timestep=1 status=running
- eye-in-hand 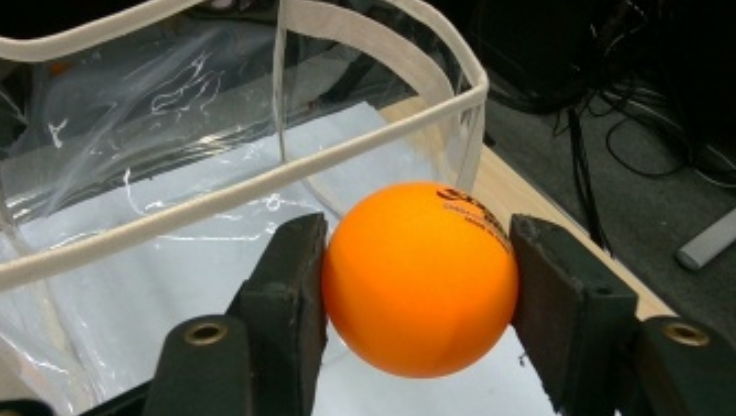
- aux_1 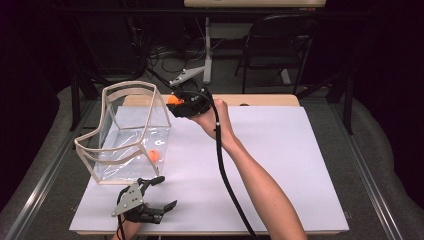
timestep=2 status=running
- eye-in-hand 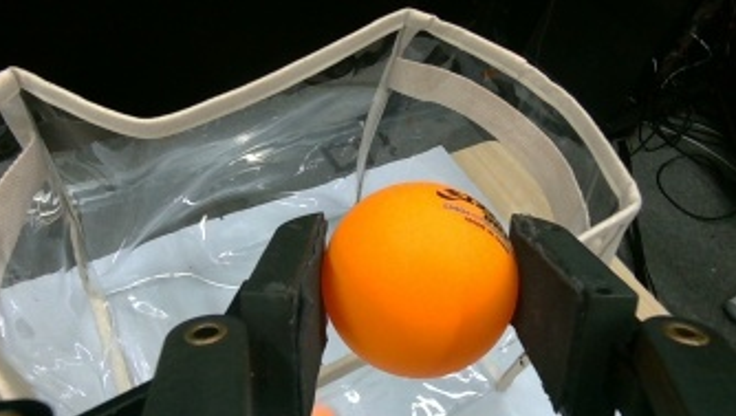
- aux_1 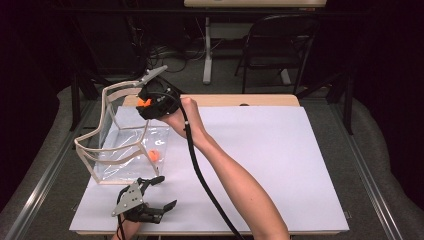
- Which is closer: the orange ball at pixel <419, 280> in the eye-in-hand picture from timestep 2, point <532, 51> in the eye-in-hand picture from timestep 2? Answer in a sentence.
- Between the orange ball at pixel <419, 280> in the eye-in-hand picture from timestep 2 and point <532, 51> in the eye-in-hand picture from timestep 2, the one more in the foreground is the orange ball at pixel <419, 280> in the eye-in-hand picture from timestep 2.
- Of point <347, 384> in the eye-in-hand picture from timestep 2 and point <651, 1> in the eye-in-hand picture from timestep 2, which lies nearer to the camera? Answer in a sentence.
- For point <347, 384> in the eye-in-hand picture from timestep 2 versus point <651, 1> in the eye-in-hand picture from timestep 2, closer to the camera is point <347, 384> in the eye-in-hand picture from timestep 2.
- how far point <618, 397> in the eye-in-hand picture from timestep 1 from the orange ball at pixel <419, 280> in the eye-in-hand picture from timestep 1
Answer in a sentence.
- As the crow flies, point <618, 397> in the eye-in-hand picture from timestep 1 to the orange ball at pixel <419, 280> in the eye-in-hand picture from timestep 1 is 1.4 inches.
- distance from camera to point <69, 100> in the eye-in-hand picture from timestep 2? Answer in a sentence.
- Measured from the camera, point <69, 100> in the eye-in-hand picture from timestep 2 is 8.1 inches away.
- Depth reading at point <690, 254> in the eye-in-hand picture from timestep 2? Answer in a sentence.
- Point <690, 254> in the eye-in-hand picture from timestep 2 sits 51.9 inches from the camera.
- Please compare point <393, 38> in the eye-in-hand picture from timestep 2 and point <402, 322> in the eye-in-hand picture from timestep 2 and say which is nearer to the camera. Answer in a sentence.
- In the comparison between point <393, 38> in the eye-in-hand picture from timestep 2 and point <402, 322> in the eye-in-hand picture from timestep 2, the closer to the camera is point <402, 322> in the eye-in-hand picture from timestep 2.
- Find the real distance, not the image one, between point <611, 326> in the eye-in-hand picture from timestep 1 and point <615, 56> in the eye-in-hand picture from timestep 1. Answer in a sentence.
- Point <611, 326> in the eye-in-hand picture from timestep 1 and point <615, 56> in the eye-in-hand picture from timestep 1 sit about 75.8 inches from each other.
